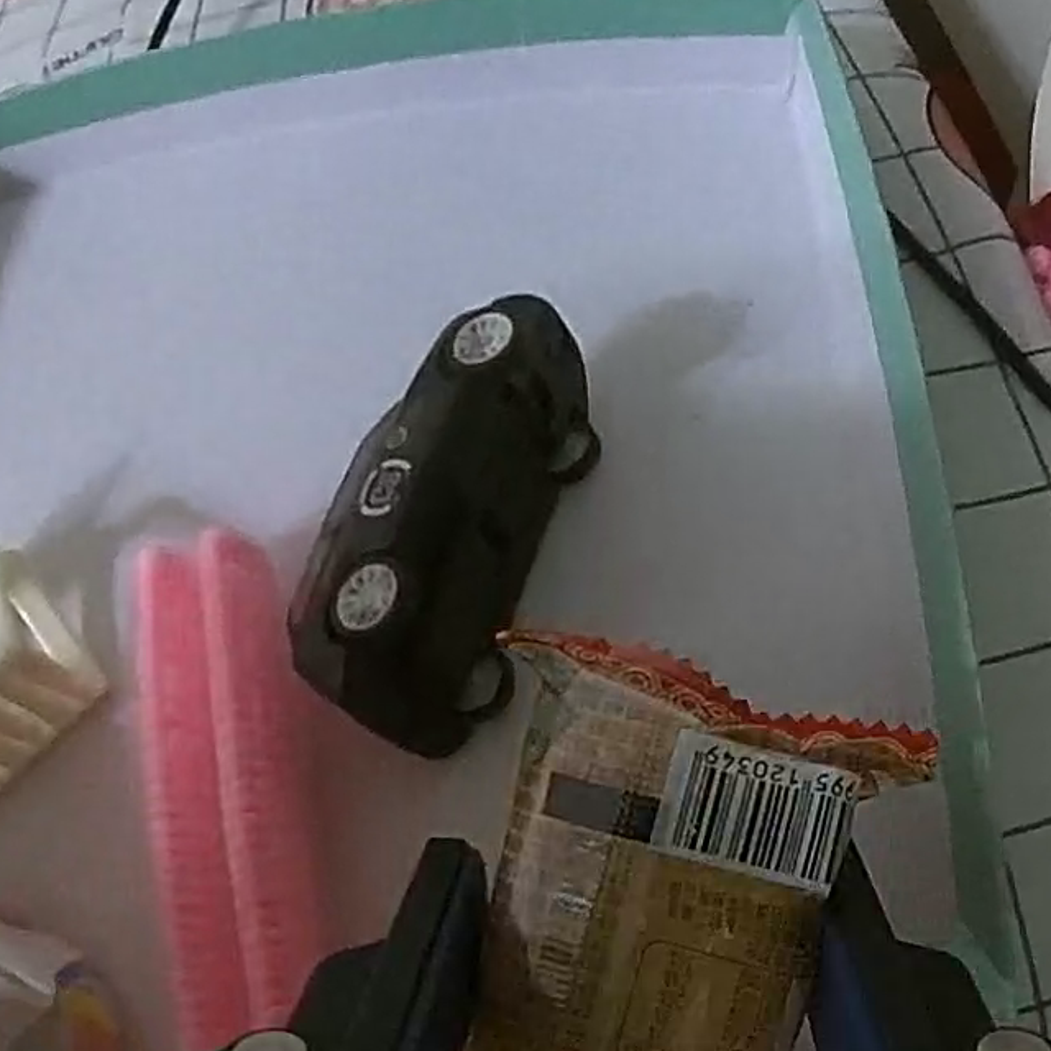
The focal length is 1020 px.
width of the black toy car near [422, 559] in scene (centimeters):
3.2
max dimension of the black toy car near [422, 559] (centimeters):
6.9
the black toy car near [422, 559] camera range (centimeters):
13.8
